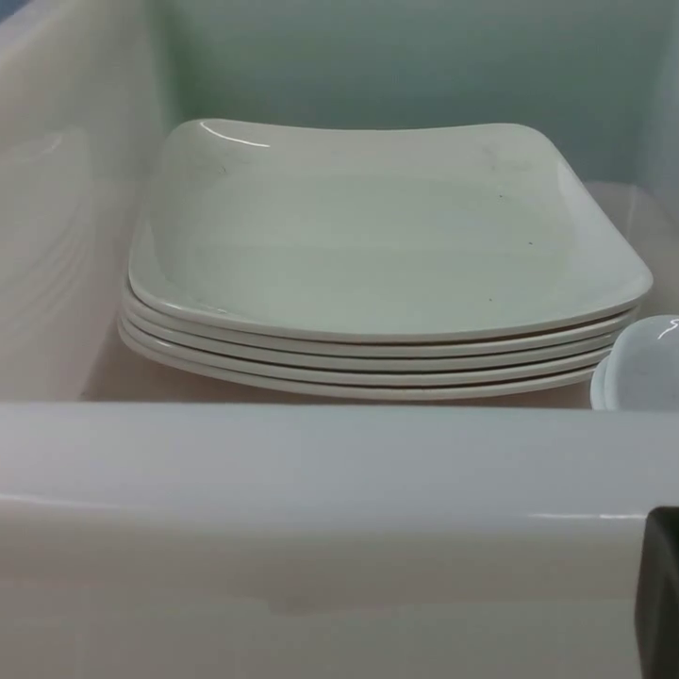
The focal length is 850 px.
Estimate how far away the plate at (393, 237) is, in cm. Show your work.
Real size ≈ 23.4 cm
Opposite edges: (137, 228), (621, 236)
Size in pixels = √((621 − 137)² + (236 − 228)²) = 484 px
Depth = focal length × real size / size in pixels = 850 × 23.4 / 484 = 41.1 cm
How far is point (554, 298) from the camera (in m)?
0.376
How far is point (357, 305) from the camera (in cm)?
38.3
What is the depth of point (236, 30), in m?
0.567
